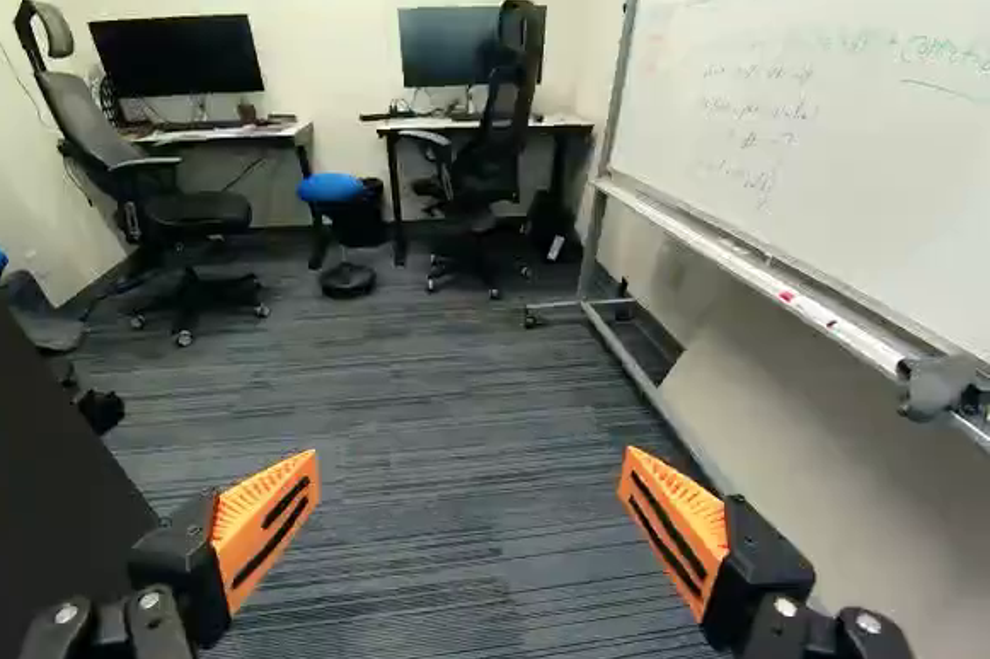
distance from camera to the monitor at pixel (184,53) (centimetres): 214.3
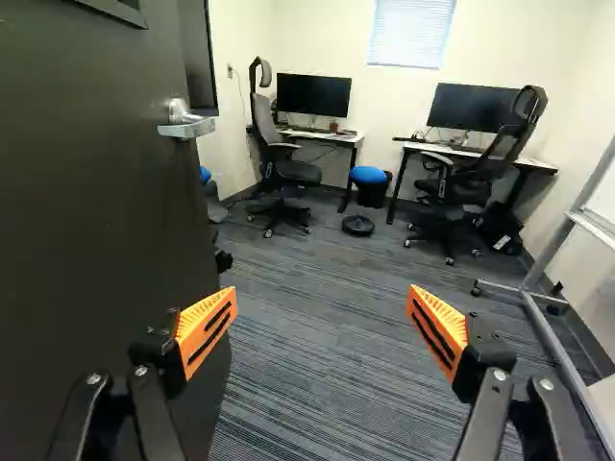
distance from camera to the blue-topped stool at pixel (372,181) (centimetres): 187.8
